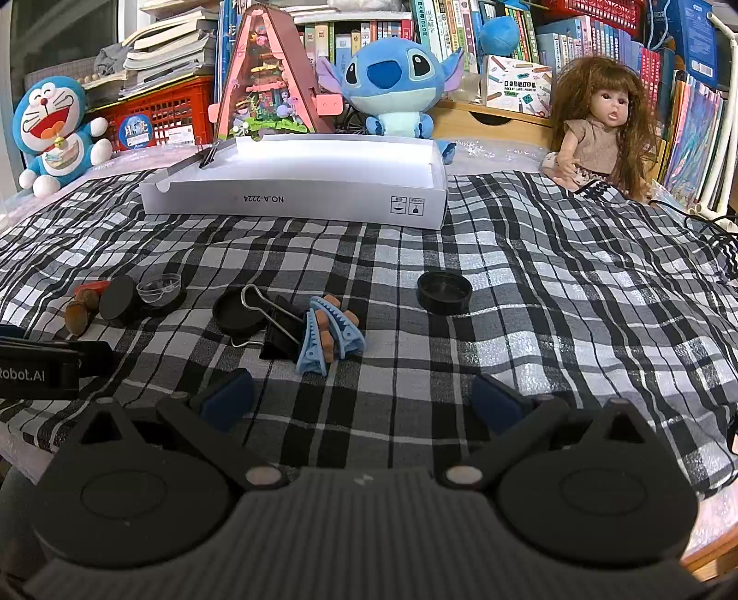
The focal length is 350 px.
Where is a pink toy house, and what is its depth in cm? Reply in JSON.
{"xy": [272, 78], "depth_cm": 42.5}
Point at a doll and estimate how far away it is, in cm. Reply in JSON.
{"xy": [597, 124], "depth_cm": 38.4}
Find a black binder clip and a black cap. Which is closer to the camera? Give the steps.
Black binder clip: at (276, 330), depth ≈ 16.9 cm
Black cap: at (443, 285), depth ≈ 21.5 cm
Depths: 16.9 < 21.5
Closer: black binder clip
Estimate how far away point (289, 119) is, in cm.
45.7
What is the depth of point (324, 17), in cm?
44.6
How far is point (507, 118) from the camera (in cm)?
49.5
